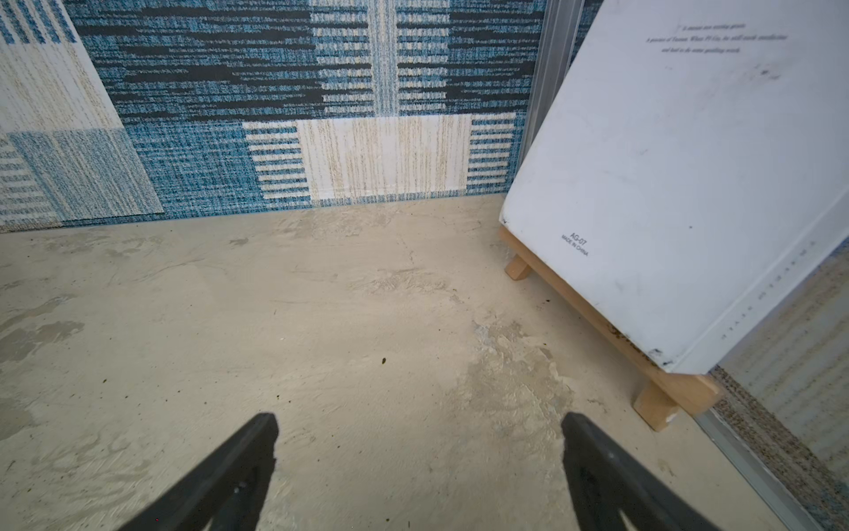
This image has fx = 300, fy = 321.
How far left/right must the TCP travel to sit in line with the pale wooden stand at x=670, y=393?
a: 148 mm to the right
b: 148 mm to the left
a
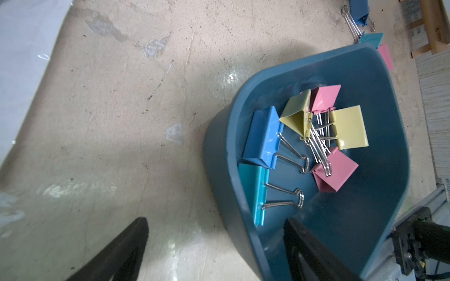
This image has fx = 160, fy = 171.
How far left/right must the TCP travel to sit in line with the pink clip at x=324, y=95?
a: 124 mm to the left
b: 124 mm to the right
b
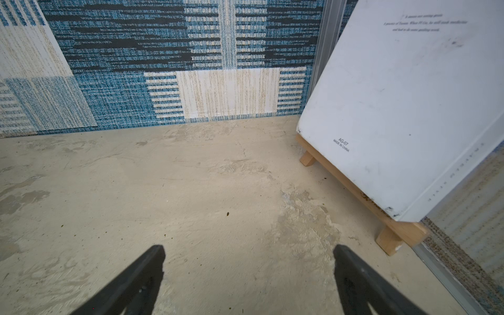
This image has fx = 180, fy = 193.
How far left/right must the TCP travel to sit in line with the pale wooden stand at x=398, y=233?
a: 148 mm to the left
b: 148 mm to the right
b
